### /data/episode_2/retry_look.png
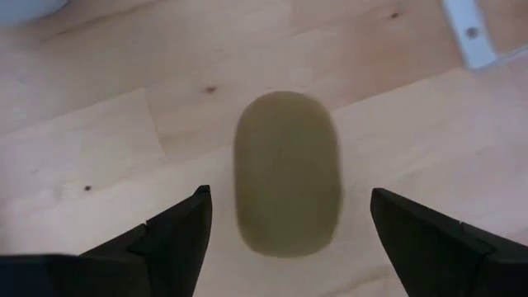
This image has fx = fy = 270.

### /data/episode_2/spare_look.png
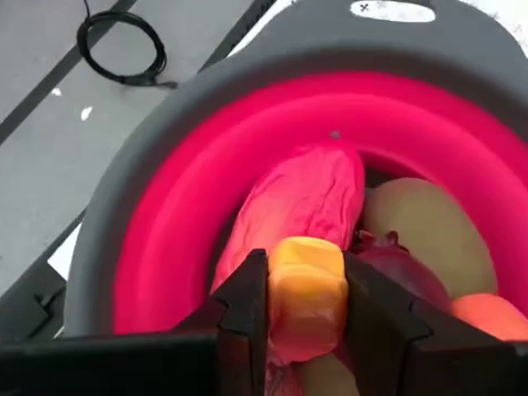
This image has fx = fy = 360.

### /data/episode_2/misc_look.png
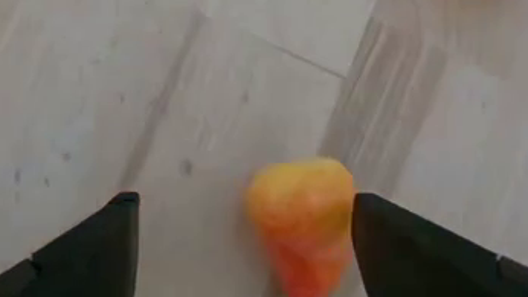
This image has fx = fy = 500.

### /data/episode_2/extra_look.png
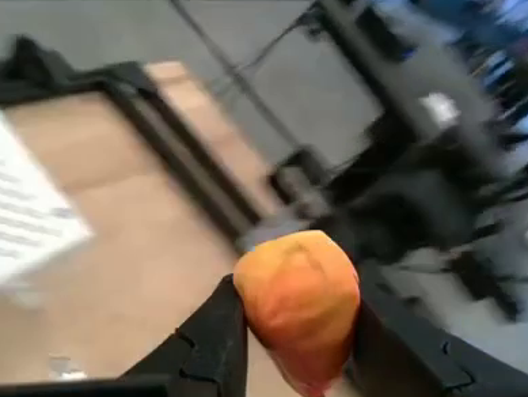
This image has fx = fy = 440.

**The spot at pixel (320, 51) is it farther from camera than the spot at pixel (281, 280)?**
yes

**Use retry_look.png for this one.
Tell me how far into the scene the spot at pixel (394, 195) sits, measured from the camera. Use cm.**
around 9.7 centimetres

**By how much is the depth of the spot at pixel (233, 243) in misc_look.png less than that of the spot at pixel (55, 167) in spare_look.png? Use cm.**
125.5 centimetres

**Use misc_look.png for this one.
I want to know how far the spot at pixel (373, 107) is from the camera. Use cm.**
around 15.1 centimetres

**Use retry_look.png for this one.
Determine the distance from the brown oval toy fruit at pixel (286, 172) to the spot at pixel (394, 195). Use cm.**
around 6.1 centimetres

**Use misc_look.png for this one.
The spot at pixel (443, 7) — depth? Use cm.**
around 16.0 centimetres

